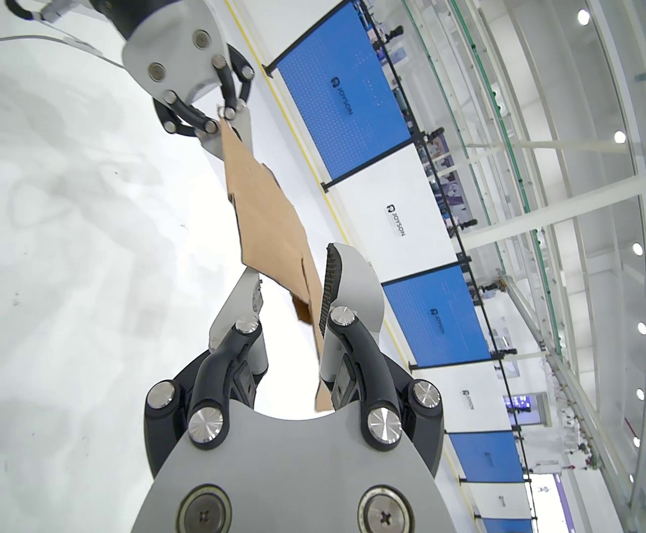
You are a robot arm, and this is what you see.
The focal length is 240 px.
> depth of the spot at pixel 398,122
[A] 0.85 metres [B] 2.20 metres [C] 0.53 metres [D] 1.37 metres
[B] 2.20 metres
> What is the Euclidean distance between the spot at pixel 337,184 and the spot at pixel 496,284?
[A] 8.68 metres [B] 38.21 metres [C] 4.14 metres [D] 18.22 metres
[C] 4.14 metres
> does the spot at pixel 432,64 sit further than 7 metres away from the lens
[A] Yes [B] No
[B] No
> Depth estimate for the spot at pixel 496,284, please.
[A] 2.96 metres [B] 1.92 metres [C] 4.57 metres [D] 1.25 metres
[C] 4.57 metres
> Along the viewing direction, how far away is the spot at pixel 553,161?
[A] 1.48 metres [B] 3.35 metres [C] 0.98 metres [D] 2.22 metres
[B] 3.35 metres
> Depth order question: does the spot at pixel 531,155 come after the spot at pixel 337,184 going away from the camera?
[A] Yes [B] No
[A] Yes
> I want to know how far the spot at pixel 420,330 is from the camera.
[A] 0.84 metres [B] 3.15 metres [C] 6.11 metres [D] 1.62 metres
[B] 3.15 metres
